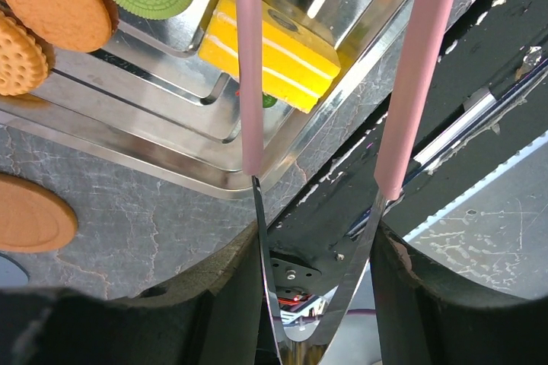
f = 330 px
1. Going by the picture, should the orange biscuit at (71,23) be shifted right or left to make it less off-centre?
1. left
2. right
2
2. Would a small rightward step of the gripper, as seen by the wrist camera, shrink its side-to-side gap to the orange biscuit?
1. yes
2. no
2
